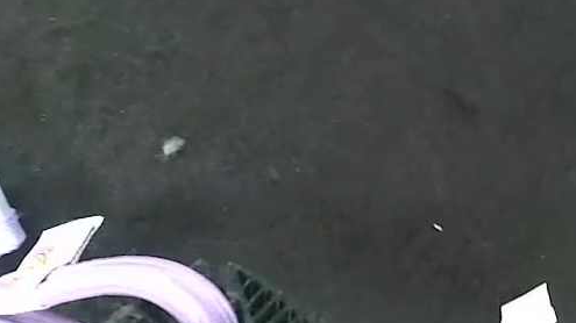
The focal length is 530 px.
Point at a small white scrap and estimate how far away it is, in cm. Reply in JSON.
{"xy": [528, 314], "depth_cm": 22.0}
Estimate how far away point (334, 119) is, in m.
0.191
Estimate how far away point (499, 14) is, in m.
0.189
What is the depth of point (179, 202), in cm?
19.2
